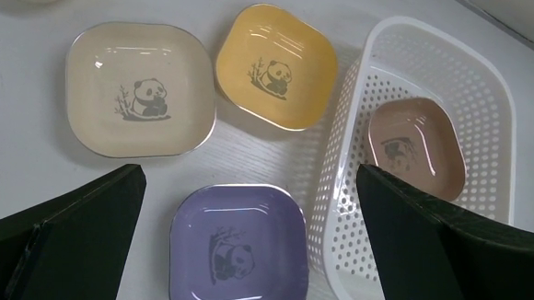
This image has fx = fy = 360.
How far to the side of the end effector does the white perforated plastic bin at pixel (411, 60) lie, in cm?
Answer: right 21.3 cm
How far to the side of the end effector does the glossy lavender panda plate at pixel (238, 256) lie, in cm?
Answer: left 2.0 cm
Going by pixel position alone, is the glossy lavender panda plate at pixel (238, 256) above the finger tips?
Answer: no
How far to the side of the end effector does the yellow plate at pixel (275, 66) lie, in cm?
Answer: right 2.3 cm
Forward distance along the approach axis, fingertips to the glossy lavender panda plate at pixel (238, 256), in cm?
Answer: 5.8 cm
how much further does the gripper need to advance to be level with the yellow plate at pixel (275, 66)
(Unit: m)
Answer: 0.271 m
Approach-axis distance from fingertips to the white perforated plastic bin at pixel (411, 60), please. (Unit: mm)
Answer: 310 mm
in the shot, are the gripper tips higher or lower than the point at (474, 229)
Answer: higher
